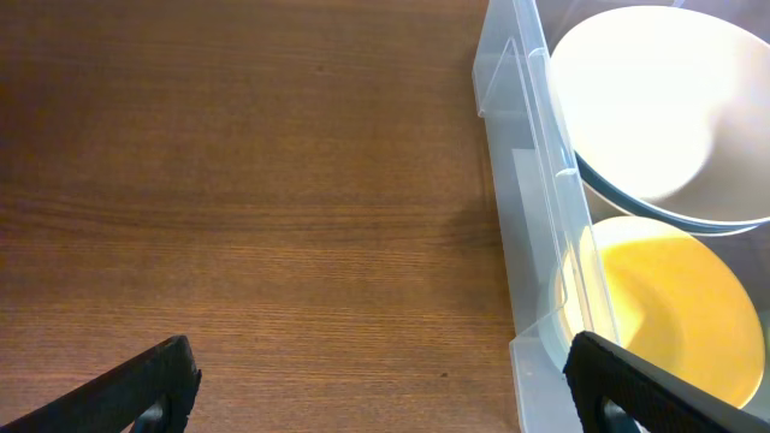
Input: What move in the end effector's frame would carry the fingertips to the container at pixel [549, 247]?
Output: Right: 8.9 cm, down: 3.6 cm, forward: 11.3 cm.
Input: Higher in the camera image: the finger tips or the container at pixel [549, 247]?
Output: The container at pixel [549, 247].
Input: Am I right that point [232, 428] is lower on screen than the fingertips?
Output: Yes.
